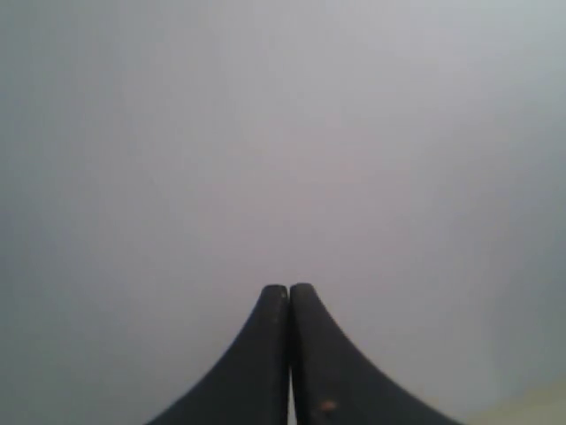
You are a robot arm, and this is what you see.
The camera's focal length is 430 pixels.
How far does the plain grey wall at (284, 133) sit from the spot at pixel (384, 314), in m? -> 0.267 meters
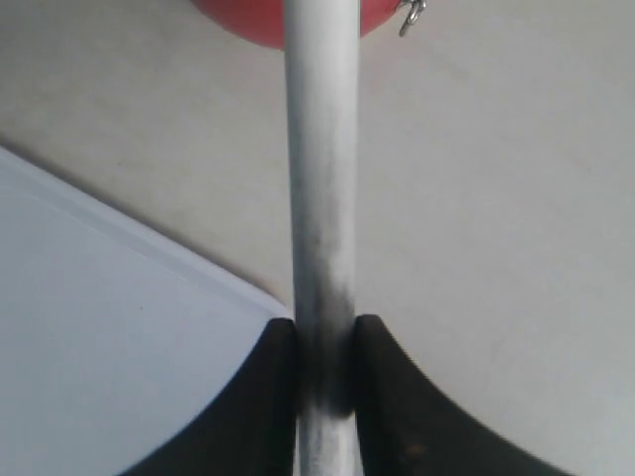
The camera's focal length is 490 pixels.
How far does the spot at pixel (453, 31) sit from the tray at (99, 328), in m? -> 0.259 meters
